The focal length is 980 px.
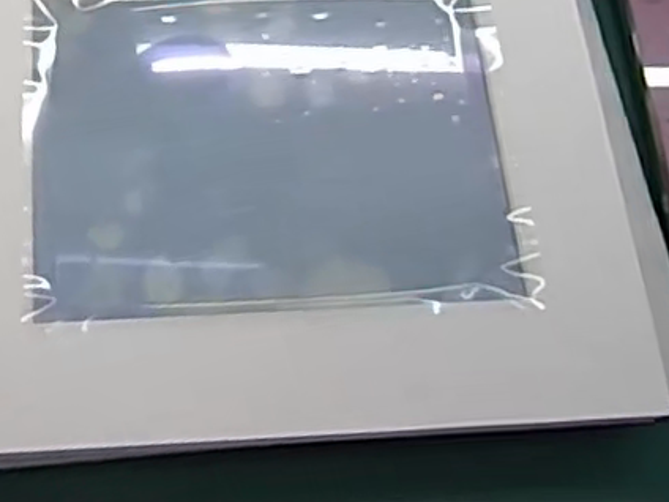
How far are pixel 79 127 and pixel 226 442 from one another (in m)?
0.147

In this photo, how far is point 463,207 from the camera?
436 mm

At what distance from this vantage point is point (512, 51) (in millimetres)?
456

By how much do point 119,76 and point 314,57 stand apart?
0.295ft

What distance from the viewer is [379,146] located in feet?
1.443

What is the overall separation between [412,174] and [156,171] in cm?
11.2

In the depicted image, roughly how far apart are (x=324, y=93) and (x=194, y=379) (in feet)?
0.454

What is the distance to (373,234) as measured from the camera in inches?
16.99

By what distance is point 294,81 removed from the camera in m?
0.440

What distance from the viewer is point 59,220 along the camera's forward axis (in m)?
0.400

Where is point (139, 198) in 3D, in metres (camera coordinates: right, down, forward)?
(-0.085, -0.023, 0.412)

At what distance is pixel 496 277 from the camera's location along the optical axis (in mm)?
428

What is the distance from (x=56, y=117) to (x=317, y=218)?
12.2cm

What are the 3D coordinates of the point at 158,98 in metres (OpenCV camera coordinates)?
(-0.079, -0.068, 0.422)

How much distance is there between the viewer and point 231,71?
1.422ft

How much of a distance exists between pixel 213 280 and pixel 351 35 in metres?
0.133

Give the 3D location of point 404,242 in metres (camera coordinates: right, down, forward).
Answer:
(0.027, -0.005, 0.432)

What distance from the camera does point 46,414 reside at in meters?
0.387
